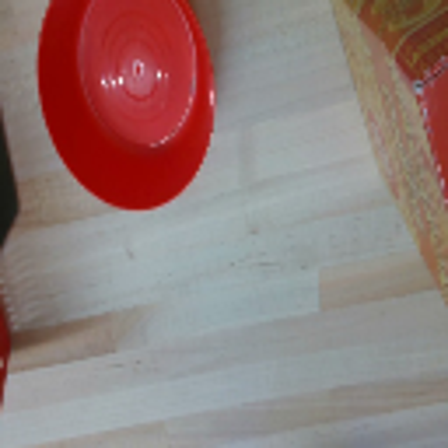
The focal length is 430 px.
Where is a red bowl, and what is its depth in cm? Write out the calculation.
Position in the image: (127, 92)
Edges: (43, 105), (211, 105)
Apparent size = 211 − 43 = 168 px
Real size ≈ 12.5 cm
Distance from the camera = focal length × real size ÷ apparent size = 430 × 12.5 ÷ 168 = 32.0 cm
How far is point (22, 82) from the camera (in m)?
0.33
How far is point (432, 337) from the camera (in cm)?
42.3
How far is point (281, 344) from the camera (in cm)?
42.6
